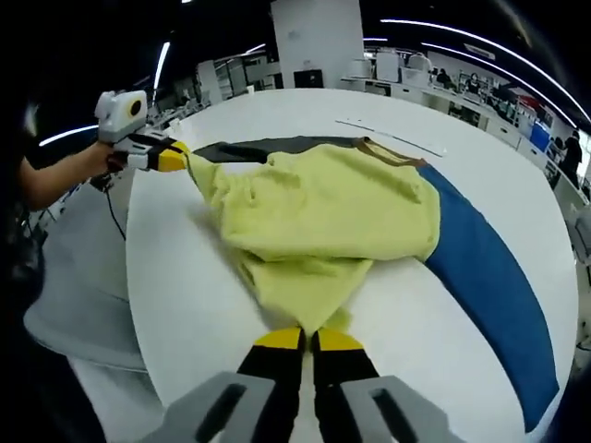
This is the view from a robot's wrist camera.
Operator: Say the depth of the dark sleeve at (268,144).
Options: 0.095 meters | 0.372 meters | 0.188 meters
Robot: 0.372 meters
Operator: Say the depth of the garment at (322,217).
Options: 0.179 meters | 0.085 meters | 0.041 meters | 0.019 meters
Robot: 0.179 meters
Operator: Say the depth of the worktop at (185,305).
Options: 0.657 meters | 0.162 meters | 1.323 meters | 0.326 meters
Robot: 0.162 meters
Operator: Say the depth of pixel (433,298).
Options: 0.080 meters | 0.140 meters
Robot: 0.140 meters
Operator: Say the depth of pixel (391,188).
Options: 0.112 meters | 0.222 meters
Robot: 0.222 meters
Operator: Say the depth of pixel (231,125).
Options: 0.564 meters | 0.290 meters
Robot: 0.564 meters
